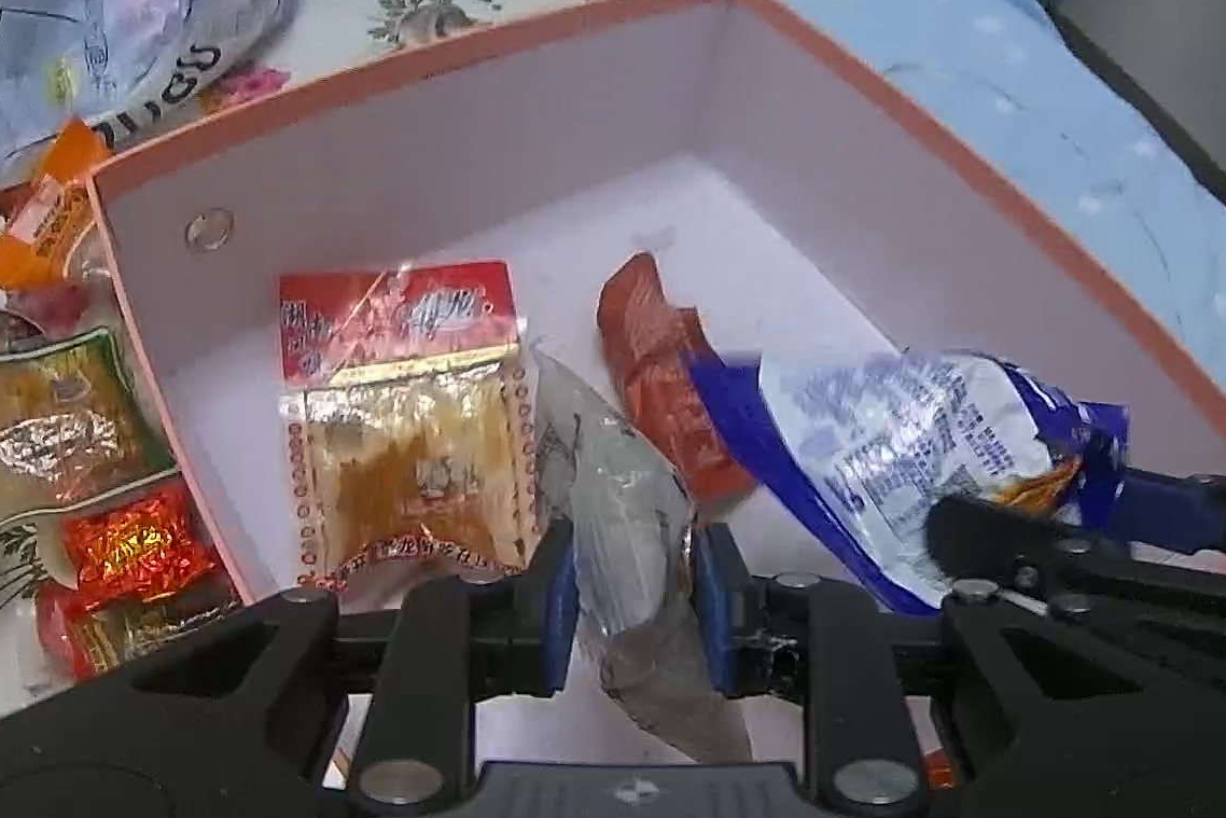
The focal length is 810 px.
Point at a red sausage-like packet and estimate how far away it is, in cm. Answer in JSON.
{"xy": [665, 368], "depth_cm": 31.8}
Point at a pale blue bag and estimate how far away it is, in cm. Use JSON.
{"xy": [125, 35], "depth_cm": 38.0}
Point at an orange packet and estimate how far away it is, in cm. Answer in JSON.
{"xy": [50, 216], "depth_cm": 29.0}
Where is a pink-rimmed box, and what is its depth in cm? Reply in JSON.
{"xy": [470, 43], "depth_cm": 29.4}
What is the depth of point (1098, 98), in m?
0.643
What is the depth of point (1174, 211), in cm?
55.0
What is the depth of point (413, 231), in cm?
35.0
